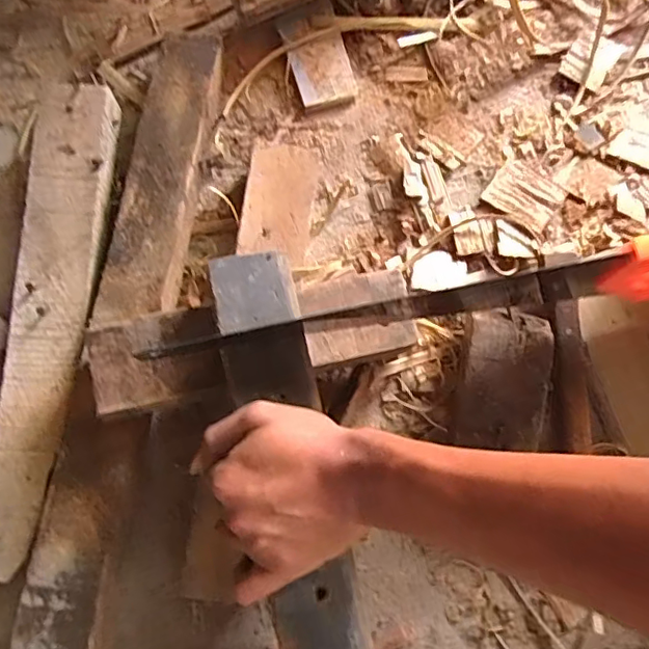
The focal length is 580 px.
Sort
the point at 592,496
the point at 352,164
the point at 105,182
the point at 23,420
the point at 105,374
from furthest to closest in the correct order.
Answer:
the point at 352,164 → the point at 105,182 → the point at 23,420 → the point at 105,374 → the point at 592,496

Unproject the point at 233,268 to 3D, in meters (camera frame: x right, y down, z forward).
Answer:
(-0.062, -0.037, 0.395)

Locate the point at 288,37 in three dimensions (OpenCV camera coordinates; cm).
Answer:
(-3.4, -26.8, 57.0)

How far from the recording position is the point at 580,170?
551 millimetres

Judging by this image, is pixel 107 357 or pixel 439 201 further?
pixel 439 201

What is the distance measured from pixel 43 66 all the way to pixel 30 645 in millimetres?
509

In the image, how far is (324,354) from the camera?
0.433m

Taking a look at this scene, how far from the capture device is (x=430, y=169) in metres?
0.547

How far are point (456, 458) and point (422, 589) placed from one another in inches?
8.65

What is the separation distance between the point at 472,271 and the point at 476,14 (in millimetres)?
270

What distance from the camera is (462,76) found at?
22.92 inches

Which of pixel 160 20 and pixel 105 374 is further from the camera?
pixel 160 20

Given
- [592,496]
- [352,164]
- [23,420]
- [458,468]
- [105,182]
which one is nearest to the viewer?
[592,496]

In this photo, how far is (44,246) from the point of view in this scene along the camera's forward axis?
1.565 ft

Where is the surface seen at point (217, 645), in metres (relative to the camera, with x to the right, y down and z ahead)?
(-0.083, 0.250, 0.434)

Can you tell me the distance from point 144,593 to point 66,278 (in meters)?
0.259

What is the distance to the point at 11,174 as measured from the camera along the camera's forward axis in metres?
0.543

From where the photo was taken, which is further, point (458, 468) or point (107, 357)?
point (107, 357)

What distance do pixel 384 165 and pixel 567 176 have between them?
16.8 cm

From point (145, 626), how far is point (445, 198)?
17.44 inches

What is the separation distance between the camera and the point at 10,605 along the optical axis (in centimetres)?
44.9

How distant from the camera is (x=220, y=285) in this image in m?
0.390

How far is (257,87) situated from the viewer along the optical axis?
0.571 metres
